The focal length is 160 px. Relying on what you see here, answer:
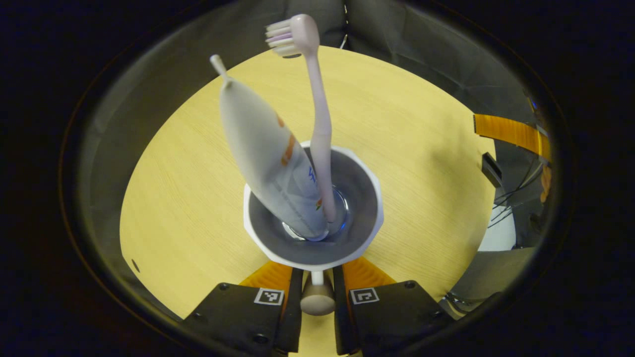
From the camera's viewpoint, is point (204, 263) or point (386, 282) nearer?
point (386, 282)

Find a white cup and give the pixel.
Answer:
(367, 233)

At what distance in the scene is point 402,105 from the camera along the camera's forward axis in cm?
27.1

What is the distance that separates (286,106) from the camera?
274mm

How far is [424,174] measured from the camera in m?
0.23

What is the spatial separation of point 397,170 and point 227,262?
33.1 cm

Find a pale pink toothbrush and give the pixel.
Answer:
[320, 124]

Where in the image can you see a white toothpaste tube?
(258, 144)

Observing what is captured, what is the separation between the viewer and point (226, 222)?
21.6 centimetres

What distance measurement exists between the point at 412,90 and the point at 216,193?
1.686 feet

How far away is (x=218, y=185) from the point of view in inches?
9.24

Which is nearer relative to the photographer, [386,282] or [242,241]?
[386,282]

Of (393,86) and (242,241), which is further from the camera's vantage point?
(393,86)

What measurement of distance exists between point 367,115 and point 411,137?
97 millimetres

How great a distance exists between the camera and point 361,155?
240 millimetres

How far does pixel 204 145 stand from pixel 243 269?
28.2cm

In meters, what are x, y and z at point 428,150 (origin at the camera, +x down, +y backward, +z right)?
(-0.065, -0.242, 0.212)

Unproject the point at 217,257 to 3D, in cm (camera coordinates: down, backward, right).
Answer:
(15.1, -19.8, -17.2)

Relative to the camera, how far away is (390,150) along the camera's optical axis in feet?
0.80

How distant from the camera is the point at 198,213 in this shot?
0.22m
